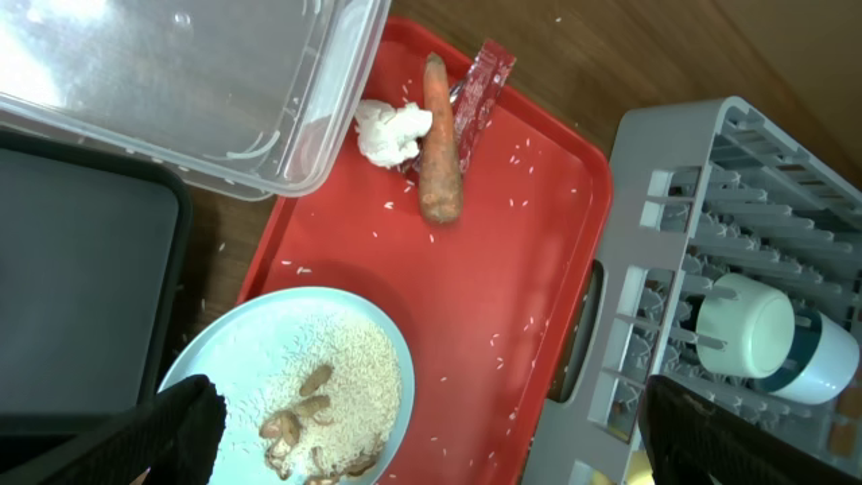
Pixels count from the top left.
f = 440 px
<question>For alignment with the red tray at (472, 278), would you move the gripper left or right?</question>
<answer>Right.</answer>
<question>How far forward along the gripper's pointing direction does the red tray at (472, 278) sit relative to the gripper's fingertips (inches)?</question>
<answer>~10.5 inches.</answer>
